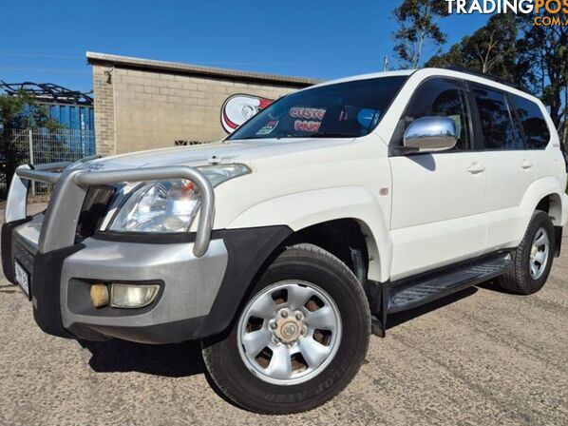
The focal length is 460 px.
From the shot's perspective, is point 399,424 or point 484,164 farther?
point 484,164

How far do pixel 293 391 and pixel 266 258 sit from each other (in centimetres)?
71

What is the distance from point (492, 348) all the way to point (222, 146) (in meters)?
2.23

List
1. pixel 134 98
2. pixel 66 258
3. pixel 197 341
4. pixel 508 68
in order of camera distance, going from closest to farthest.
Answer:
pixel 66 258 < pixel 197 341 < pixel 134 98 < pixel 508 68

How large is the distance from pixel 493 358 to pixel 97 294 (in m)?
2.41

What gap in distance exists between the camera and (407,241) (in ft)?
9.11

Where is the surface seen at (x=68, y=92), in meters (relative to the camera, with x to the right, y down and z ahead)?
(-7.50, -4.19, 15.95)

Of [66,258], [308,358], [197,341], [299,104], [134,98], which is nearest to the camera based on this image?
[66,258]

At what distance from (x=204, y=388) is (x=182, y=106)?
10936 mm

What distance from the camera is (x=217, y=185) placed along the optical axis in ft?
6.35

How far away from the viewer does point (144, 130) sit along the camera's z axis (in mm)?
12050

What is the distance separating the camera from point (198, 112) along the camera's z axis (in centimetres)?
1267

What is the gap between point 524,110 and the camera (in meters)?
4.29

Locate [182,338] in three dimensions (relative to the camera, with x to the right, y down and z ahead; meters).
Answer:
(-0.41, 0.51, 1.87)

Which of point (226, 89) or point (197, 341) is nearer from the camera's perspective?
point (197, 341)

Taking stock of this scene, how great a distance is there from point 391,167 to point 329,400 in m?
1.33

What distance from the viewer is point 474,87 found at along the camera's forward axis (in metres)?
3.64

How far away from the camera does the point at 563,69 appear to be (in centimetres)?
2271

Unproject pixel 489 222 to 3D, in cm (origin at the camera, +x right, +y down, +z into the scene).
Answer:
(158, 7, 349)

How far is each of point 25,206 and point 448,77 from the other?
308 centimetres

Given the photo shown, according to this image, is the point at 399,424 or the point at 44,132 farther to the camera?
the point at 44,132

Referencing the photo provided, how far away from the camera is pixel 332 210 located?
2.28 meters

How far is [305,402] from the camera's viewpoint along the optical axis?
223 centimetres
